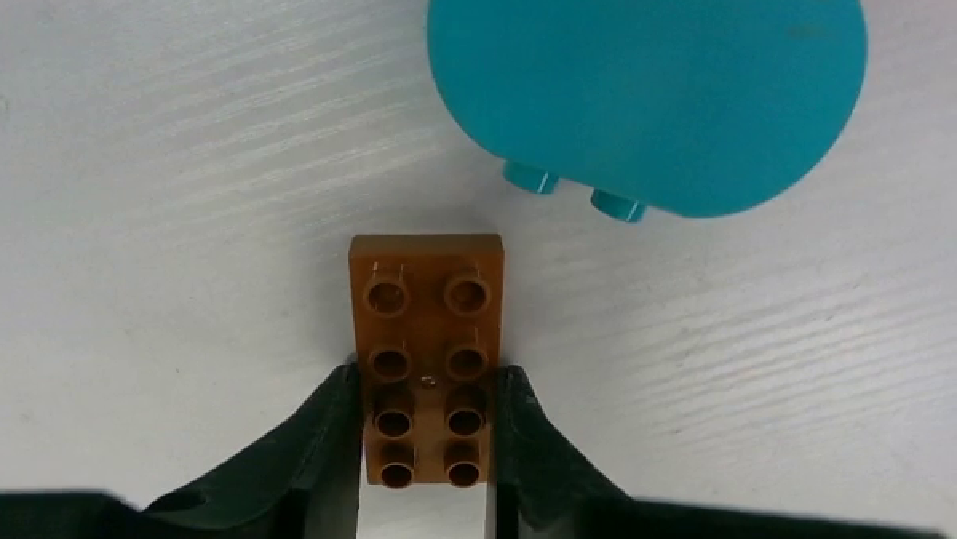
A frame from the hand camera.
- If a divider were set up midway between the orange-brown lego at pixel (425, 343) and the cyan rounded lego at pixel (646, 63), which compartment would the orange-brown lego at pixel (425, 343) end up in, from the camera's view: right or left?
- Left.
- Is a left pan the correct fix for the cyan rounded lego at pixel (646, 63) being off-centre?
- No.
